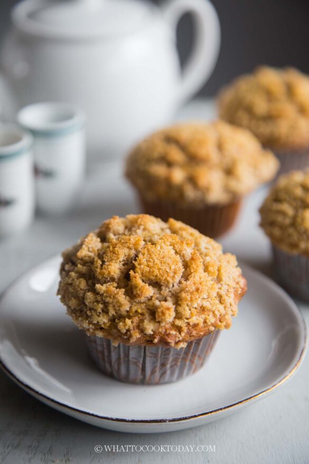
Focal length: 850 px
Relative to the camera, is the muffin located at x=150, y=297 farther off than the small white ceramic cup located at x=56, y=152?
no

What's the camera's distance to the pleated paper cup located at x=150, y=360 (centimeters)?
about 35.9 cm

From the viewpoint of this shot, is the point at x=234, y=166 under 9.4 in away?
no

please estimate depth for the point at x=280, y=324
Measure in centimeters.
about 39.6 cm

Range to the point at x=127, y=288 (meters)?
about 0.352 m

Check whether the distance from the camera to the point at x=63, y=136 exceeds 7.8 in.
yes

